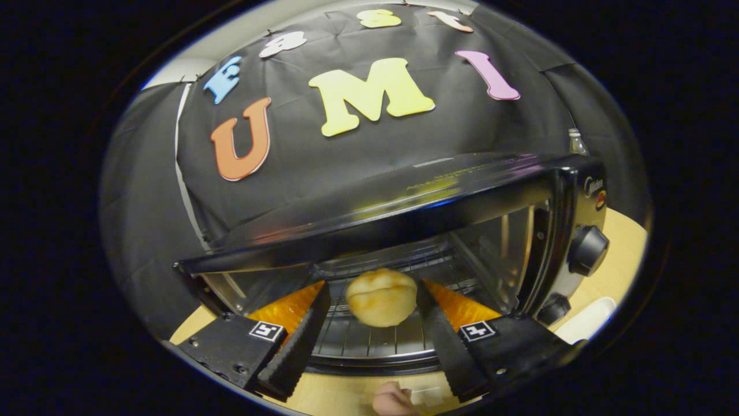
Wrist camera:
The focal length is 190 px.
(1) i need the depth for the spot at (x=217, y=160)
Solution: 52.8 cm.
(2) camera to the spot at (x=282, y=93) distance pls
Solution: 46.5 cm.
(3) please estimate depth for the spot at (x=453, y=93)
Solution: 43.0 cm.
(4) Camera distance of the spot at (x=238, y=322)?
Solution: 6.2 cm.
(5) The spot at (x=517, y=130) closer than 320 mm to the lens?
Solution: No.
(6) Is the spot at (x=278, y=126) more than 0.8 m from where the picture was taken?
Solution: No.
